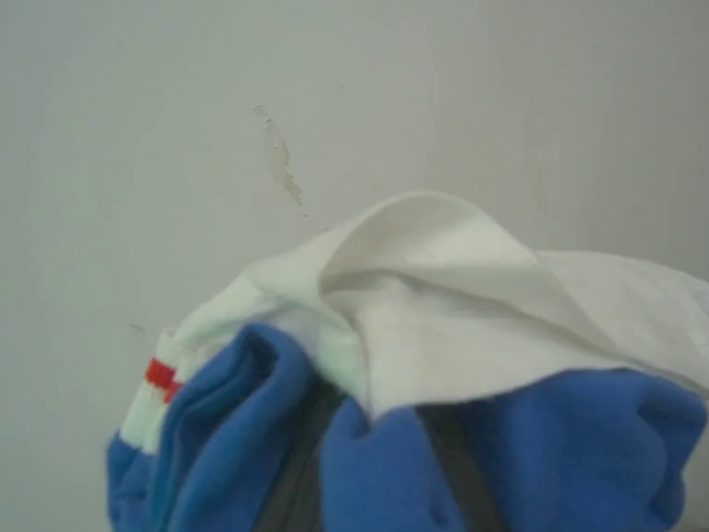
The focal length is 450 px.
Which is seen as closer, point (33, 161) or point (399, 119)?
point (33, 161)

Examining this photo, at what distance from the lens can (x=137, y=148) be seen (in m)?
0.338

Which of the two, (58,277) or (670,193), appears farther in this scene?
(670,193)

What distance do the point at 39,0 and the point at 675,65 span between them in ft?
1.834

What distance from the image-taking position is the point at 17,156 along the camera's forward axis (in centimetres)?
32.0

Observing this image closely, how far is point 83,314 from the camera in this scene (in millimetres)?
357

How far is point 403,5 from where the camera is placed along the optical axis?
1.172ft

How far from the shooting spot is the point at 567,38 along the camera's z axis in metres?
0.399

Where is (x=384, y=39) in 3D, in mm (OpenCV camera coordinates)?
(24, -182, 360)

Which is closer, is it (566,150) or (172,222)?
(172,222)

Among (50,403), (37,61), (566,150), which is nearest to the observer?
(37,61)

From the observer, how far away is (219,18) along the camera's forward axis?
33.0cm

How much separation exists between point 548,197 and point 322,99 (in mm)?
239

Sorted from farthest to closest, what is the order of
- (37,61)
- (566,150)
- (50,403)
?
1. (566,150)
2. (50,403)
3. (37,61)

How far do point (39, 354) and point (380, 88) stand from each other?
13.11 inches

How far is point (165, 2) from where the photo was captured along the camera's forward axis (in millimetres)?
320

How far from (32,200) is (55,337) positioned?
0.103 meters

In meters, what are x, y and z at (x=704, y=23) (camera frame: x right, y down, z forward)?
(0.371, -0.259, 0.436)

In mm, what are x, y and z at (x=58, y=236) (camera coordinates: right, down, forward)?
(-211, -21, 339)

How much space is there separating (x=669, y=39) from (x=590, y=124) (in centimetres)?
12.9

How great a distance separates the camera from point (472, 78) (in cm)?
38.5

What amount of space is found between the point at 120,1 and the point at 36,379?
0.283 meters

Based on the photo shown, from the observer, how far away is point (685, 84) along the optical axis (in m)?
0.448
